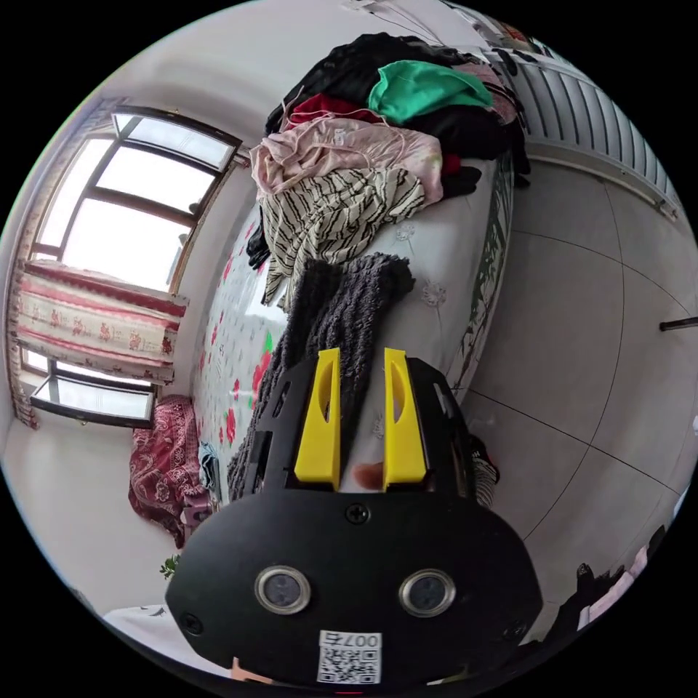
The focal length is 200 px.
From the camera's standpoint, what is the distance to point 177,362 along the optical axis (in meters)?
1.679

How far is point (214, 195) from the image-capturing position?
4.428 ft

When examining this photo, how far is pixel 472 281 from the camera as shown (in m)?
0.290

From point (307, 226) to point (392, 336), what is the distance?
13.33 inches

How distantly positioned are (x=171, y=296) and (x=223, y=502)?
1748 mm

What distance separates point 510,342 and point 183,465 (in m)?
2.280

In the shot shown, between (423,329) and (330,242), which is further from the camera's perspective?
(330,242)

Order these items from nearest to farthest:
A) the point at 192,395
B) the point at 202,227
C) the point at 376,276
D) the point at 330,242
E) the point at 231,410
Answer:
the point at 376,276
the point at 330,242
the point at 231,410
the point at 202,227
the point at 192,395

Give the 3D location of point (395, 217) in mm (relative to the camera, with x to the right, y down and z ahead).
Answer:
(78, -248, 311)

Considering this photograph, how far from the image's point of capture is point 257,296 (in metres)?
0.745

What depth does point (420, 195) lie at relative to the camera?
0.244 m

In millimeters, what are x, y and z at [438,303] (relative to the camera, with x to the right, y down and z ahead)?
(124, -76, 269)

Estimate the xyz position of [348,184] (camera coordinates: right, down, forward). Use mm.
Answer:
(-6, -340, 318)

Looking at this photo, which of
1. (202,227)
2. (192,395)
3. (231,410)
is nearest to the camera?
(231,410)

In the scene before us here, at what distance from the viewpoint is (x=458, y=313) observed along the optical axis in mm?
278

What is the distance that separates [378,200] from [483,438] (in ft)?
3.427

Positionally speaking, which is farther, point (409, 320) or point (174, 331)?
point (174, 331)

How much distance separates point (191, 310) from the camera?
5.400ft

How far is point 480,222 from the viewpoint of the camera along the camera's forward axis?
265mm

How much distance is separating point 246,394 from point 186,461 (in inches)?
50.53

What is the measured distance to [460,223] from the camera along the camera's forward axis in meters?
0.257

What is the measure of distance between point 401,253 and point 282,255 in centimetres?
34.2

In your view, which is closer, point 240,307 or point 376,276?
point 376,276
